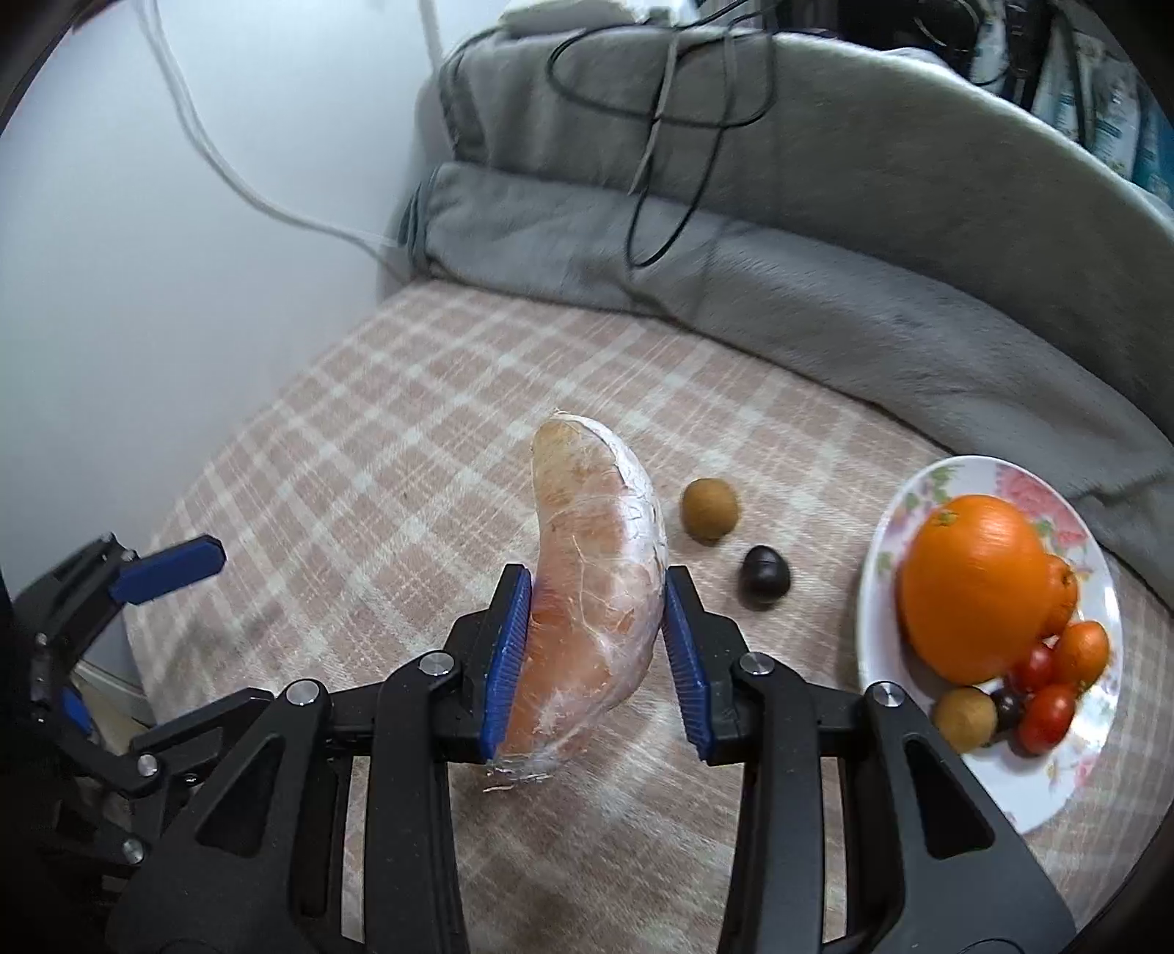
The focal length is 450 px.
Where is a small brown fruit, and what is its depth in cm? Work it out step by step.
Pixel: (709, 509)
Edges: (686, 532), (732, 486)
Size in pixels = sqrt((732 - 686)^2 + (532 - 486)^2) = 65 px
Actual size ≈ 2.8 cm
Distance from the camera = focal length * actual size / size in pixels = 450 * 2.8 / 65 = 19.4 cm
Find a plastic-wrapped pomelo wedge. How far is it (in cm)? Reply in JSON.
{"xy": [594, 579], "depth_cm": 10.6}
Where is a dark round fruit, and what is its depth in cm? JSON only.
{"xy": [765, 577], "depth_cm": 16.4}
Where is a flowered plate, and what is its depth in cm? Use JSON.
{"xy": [888, 535], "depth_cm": 15.0}
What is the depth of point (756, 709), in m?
0.068
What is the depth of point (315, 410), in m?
0.279
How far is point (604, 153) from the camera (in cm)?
27.7
